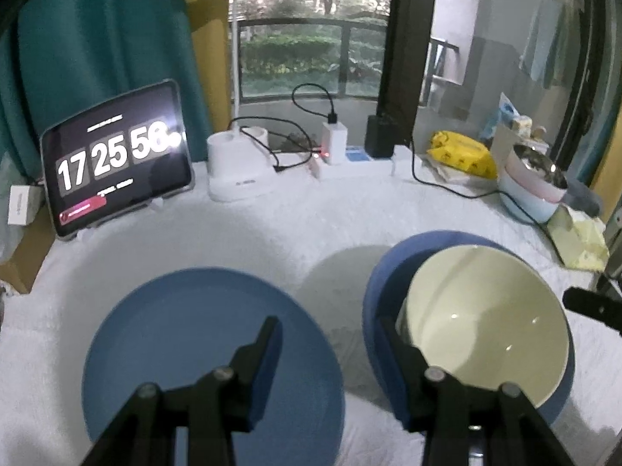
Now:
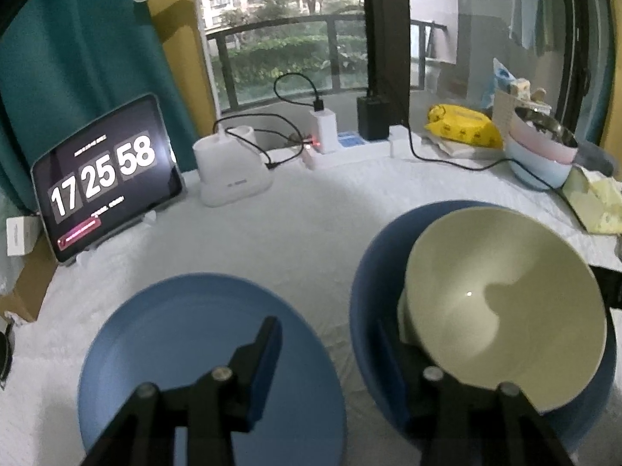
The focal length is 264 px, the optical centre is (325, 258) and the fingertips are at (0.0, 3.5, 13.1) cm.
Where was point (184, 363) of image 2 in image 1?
[189, 354]
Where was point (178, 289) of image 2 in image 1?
[186, 281]
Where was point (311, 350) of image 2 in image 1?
[313, 347]
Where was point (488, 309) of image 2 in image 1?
[469, 331]
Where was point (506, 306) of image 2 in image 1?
[485, 330]
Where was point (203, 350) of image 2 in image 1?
[210, 341]
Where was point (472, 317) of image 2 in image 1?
[455, 337]
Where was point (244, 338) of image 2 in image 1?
[245, 338]
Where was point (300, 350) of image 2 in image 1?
[302, 348]
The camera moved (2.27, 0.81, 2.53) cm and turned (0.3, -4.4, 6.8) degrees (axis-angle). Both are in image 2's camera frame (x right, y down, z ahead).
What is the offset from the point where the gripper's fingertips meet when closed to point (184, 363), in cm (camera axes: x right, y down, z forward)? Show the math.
In image 1: (189, 354)
Lens distortion: too large to triangulate
Estimated depth ~ 16.6 cm
Right of the camera ~ -10.6 cm
Down from the camera ~ 7.9 cm
Offset = (right, down, depth) - fingertips = (-10.6, 7.9, 16.6) - (0.0, 3.5, 13.1) = (-10.6, 4.4, 3.5) cm
Between the fingers? no
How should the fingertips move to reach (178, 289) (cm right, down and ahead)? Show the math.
In image 1: (186, 281)
Lens distortion: too large to triangulate
Estimated depth ~ 18.0 cm
Right of the camera ~ -11.4 cm
Down from the camera ~ 2.4 cm
Offset = (right, down, depth) - fingertips = (-11.4, 2.4, 18.0) - (0.0, 3.5, 13.1) = (-11.4, -1.1, 4.9) cm
Between the fingers? no
